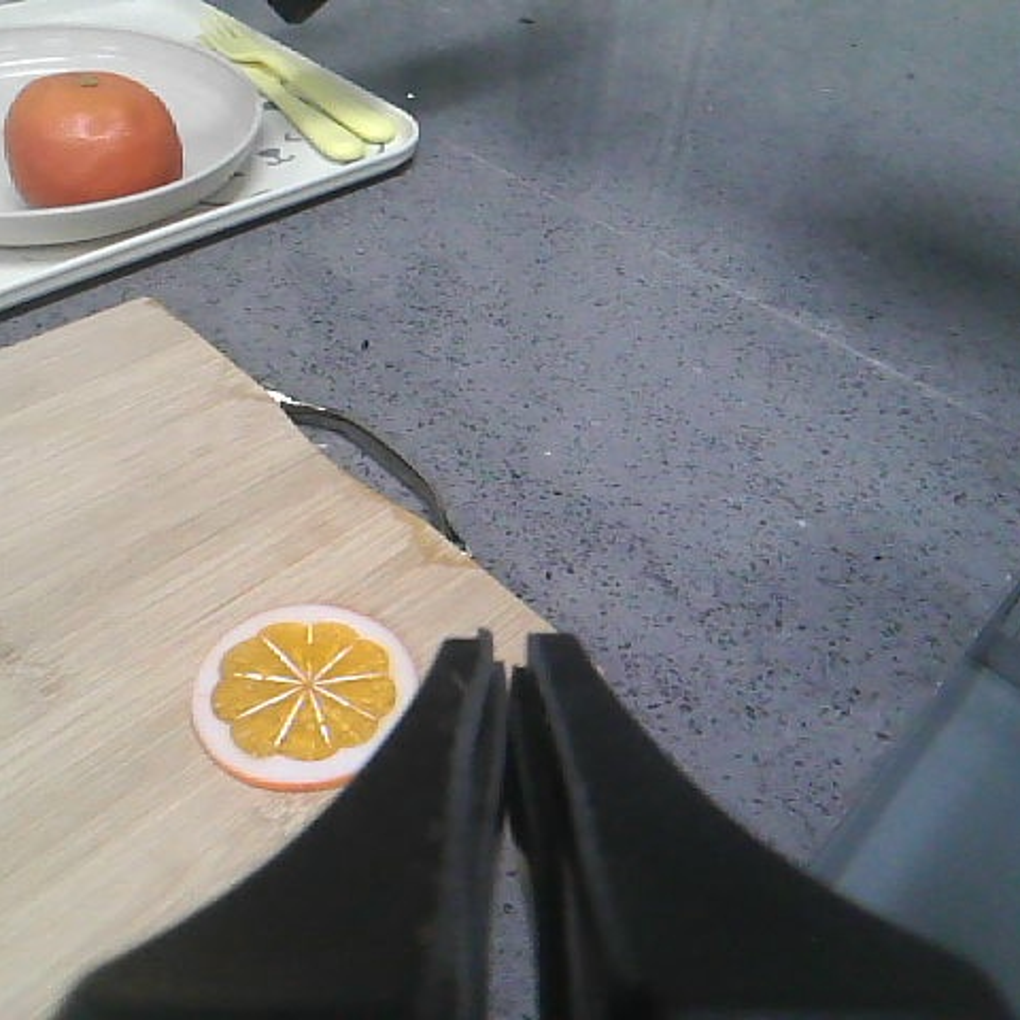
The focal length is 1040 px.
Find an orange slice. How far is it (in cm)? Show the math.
Position in the image: (300, 691)
Edges: (239, 776), (355, 614)
Span in the image = sqrt((355 - 239)**2 + (776 - 614)**2) = 199 px
Actual span ~ 5.5 cm
Depth = focal length * actual span / span in the image = 1040 * 5.5 / 199 = 28.7 cm
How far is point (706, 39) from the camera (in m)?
0.709
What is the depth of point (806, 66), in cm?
68.9
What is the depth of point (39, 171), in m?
0.422
